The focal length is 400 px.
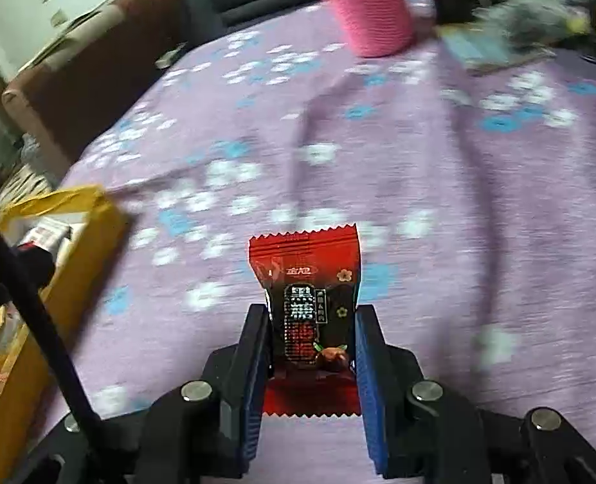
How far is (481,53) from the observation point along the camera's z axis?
28.0 centimetres

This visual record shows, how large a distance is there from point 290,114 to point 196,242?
0.141 metres

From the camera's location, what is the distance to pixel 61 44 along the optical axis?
1116 millimetres

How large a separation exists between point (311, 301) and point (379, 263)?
9.6 cm

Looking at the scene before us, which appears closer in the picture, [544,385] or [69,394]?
[69,394]

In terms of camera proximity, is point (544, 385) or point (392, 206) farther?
point (392, 206)

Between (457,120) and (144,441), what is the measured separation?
0.811 ft

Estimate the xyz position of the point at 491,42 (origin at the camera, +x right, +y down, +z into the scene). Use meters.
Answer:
(0.170, -0.173, 0.285)

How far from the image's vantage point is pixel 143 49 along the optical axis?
56.12 inches

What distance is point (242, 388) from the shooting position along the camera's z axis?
8.2 centimetres

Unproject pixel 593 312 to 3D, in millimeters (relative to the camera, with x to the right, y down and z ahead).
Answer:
(128, 34, 137)

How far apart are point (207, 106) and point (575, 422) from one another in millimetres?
463

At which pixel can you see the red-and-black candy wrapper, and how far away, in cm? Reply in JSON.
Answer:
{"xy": [308, 294], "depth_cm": 12.1}

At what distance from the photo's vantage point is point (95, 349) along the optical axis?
0.846 ft

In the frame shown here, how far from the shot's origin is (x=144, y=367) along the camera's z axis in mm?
228

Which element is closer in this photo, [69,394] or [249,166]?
[69,394]

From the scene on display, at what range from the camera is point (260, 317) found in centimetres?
11.1

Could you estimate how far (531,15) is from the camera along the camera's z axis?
24.4 centimetres
